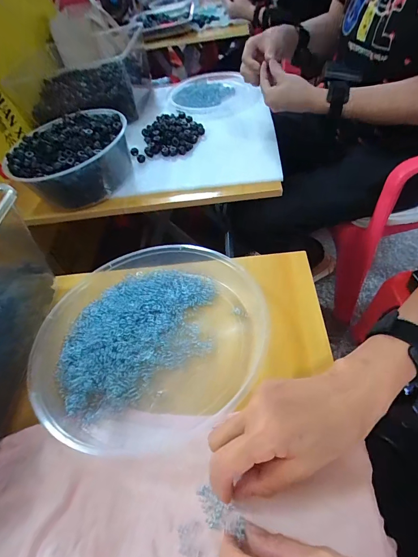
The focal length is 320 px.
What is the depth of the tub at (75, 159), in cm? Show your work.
Opposite edges: (2, 166), (132, 166)
Real span ~ 25.8 cm
Apparent span = 132 - 2 = 130 px
Distance from the camera = focal length * real span / apparent span = 320 * 25.8 / 130 = 63.5 cm
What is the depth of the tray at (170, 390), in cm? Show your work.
Opposite edges: (30, 352), (266, 352)
Real span ~ 25.2 cm
Apparent span = 266 - 30 = 236 px
Distance from the camera = focal length * real span / apparent span = 320 * 25.2 / 236 = 34.2 cm
